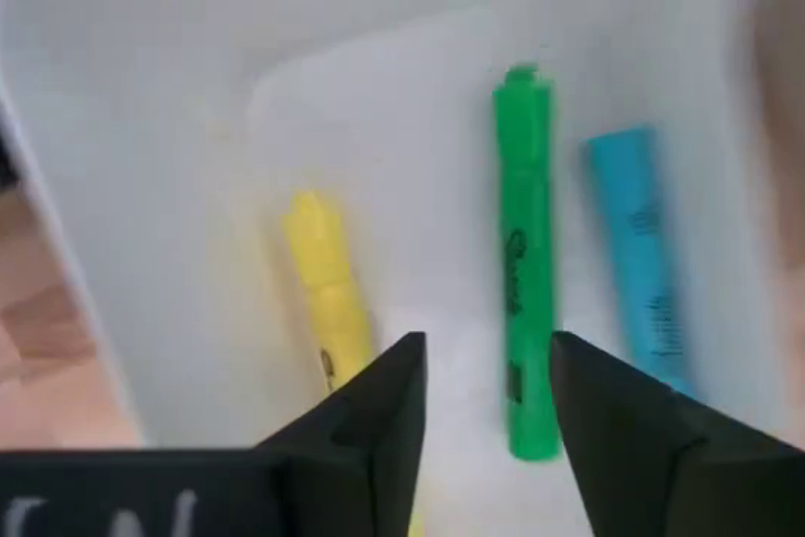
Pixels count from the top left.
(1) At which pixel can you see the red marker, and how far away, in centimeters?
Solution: No red marker in this image.
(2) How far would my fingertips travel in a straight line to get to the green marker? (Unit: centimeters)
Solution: 4.2 cm.
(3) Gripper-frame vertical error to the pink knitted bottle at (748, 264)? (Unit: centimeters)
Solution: Not in view.
